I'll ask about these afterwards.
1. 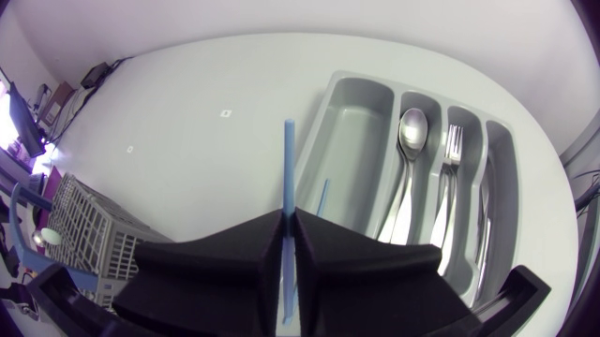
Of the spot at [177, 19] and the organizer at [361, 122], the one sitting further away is the spot at [177, 19].
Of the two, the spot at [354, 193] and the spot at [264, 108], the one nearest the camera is the spot at [354, 193].
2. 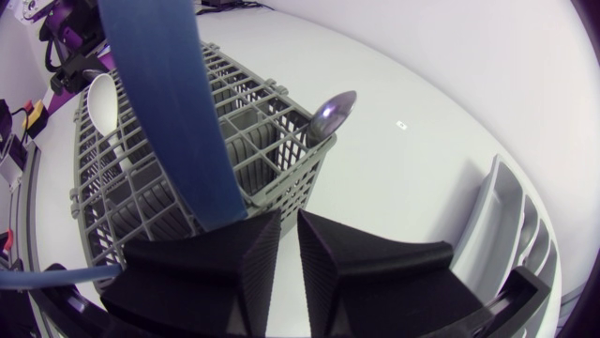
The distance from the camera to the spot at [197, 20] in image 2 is 0.629 m.
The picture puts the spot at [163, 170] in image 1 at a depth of 0.308 m.
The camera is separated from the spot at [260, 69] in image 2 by 0.386 m.
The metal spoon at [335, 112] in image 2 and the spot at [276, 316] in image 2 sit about 0.172 m from each other.
